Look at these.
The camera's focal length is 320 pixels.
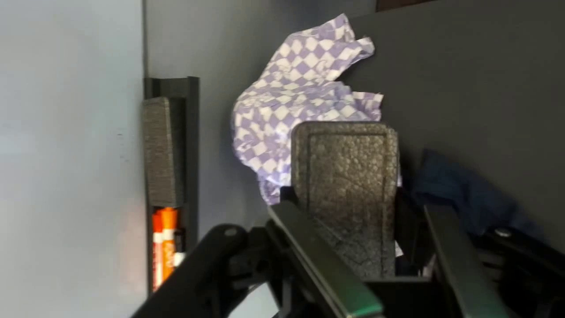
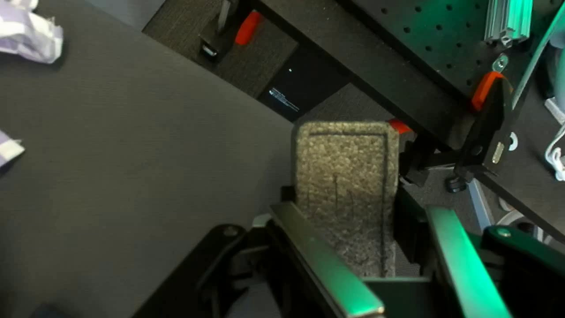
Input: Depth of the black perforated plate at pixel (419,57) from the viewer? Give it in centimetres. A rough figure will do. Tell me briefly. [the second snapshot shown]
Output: Approximately 28 centimetres.
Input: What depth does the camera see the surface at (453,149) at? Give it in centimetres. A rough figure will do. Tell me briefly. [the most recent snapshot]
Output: 29 centimetres, roughly.
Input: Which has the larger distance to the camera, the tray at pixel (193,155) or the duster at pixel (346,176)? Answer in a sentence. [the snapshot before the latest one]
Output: The tray is more distant.
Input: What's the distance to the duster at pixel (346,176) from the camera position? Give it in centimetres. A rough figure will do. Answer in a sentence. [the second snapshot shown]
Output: Its depth is about 16 centimetres.
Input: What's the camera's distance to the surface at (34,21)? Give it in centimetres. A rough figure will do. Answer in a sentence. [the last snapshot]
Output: It's about 18 centimetres away.
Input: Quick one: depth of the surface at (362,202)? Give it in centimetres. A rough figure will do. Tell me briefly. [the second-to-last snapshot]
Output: Maybe 16 centimetres.
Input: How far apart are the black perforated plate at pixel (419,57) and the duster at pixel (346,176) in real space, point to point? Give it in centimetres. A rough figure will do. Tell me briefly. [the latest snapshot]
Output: About 18 centimetres apart.
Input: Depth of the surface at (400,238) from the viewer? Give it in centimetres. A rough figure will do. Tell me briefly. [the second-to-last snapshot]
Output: About 15 centimetres from the camera.
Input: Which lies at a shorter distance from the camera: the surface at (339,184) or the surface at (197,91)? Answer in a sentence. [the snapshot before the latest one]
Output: The surface at (339,184) is nearer the lens.
